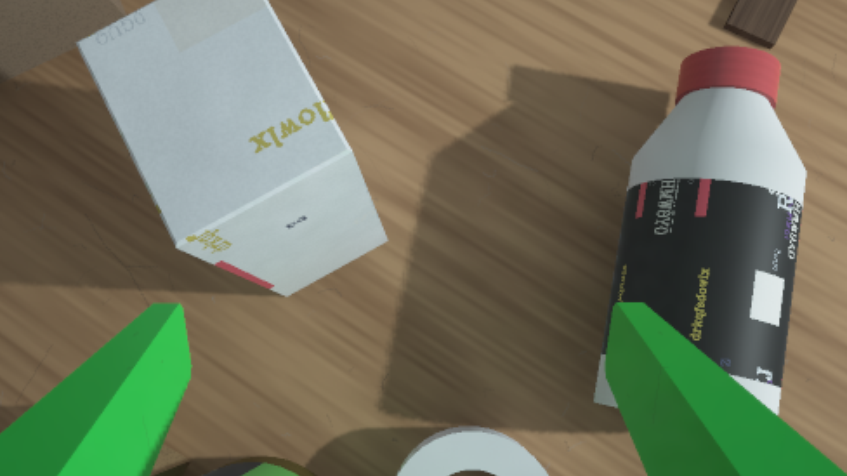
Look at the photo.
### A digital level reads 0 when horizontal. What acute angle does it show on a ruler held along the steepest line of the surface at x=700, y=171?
~28°

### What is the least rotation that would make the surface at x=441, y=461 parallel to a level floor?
~0°

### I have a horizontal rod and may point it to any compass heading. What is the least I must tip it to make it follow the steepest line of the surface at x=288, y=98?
~0°

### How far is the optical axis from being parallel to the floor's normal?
~10°

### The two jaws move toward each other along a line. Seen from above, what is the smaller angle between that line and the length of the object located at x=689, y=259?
~78°

